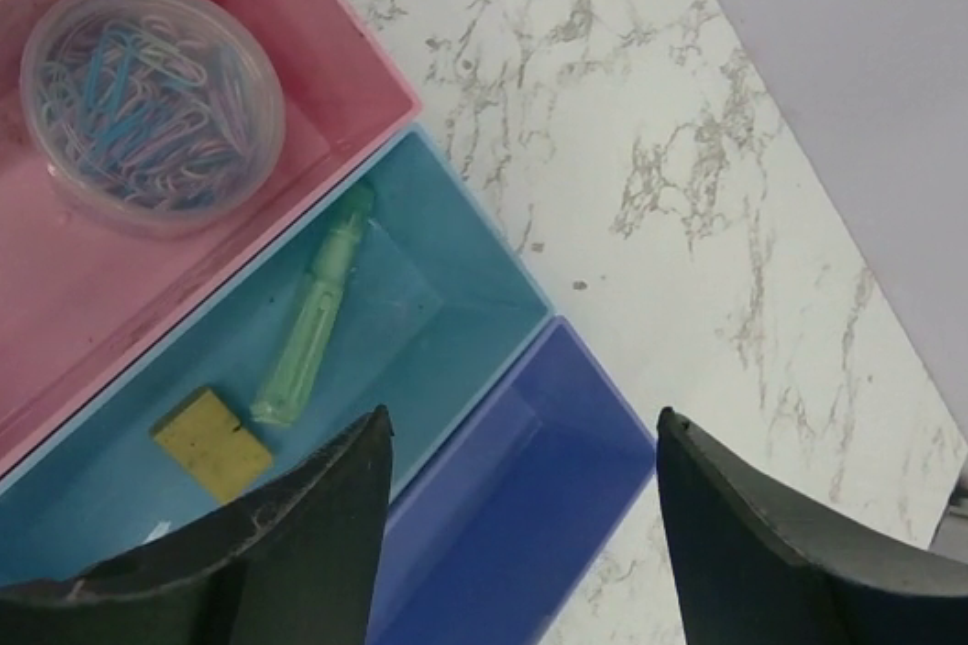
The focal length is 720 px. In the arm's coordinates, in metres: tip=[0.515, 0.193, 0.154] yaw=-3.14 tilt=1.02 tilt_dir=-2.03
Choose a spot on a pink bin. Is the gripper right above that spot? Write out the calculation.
Pink bin: at (61, 299)
Spot straight below the gripper: (312, 389)
Error right in the image ≈ -0.076 m
Error up in the image ≈ 0.030 m
Image right, in the arm's axes = (cos(yaw), sin(yaw)) = (cos(-3.14), sin(-3.14)) = (-1.000, -0.002)
Image up, in the arm's axes = (-sin(yaw), cos(yaw)) = (0.002, -1.000)
Move = error right × image right + error up × image up = -0.076 × (-1.000, -0.002) + 0.030 × (0.002, -1.000) = (0.076, -0.030) m
New position = tip + move = (0.515, 0.193) + (0.076, -0.030) = (0.591, 0.163) m
Length of the move = √(0.076² + (-0.030)²) = 0.082 m
Lined up (within 0.02 m)? 0.082 ≥ 0.02, so no
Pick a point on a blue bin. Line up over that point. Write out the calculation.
Blue bin: at (512, 510)
Spot straight below the gripper: (312, 389)
Error right in the image ≈ 0.072 m
Error up in the image ≈ -0.051 m
Image right, in the arm's axes = (cos(yaw), sin(yaw)) = (cos(-3.14), sin(-3.14)) = (-1.000, -0.002)
Image up, in the arm's axes = (-sin(yaw), cos(yaw)) = (0.002, -1.000)
Move = error right × image right + error up × image up = 0.072 × (-1.000, -0.002) + (-0.051) × (0.002, -1.000) = (-0.072, 0.051) m
New position = tip + move = (0.515, 0.193) + (-0.072, 0.051) = (0.443, 0.244) m
Length of the move = √((-0.072)² + 0.051²) = 0.088 m
Lined up before the move (within 0.02 m)? 0.088 ≥ 0.02, so no
